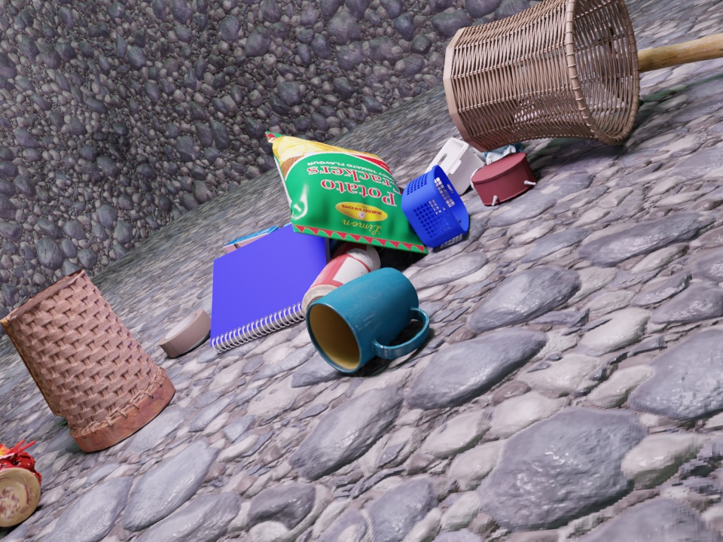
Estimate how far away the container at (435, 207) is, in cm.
95.6
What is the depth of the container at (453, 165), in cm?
115.9
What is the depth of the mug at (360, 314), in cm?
72.2
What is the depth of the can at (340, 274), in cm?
89.7
